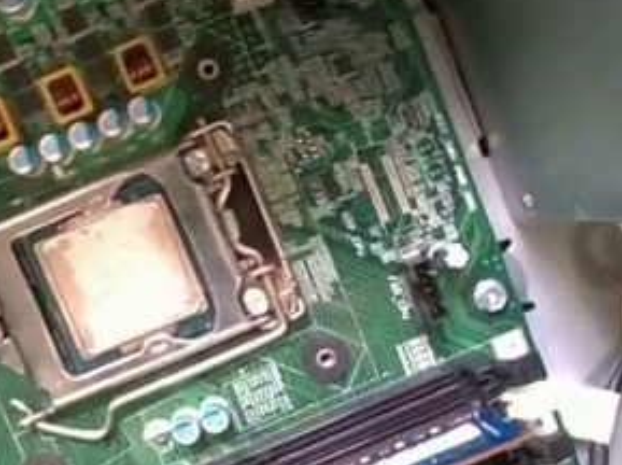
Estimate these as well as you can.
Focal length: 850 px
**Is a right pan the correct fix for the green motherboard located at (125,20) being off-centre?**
No

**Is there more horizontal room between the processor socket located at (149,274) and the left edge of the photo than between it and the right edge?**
No

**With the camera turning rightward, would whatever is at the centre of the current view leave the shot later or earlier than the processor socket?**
Later

